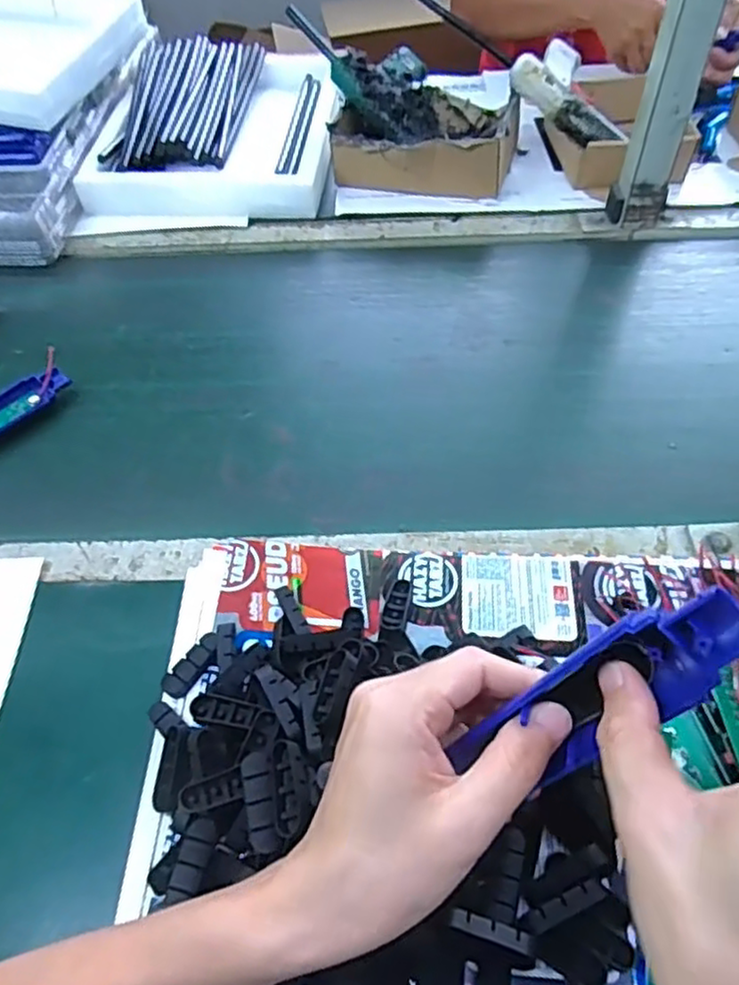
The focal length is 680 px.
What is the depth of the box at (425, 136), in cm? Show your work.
Endpoints: (328, 128), (519, 128)
True size ≈ 23.9 cm
Size in pixels = 519 - 328 = 191 px
Depth = focal length * true size / size in pixels = 680 * 23.9 / 191 = 85.1 cm
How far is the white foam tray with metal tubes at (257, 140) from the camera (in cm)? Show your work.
Endpoints: (82, 164), (330, 164)
True size ≈ 33.4 cm
Size in pixels = 330 - 82 = 248 px
Depth = focal length * true size / size in pixels = 680 * 33.4 / 248 = 91.6 cm
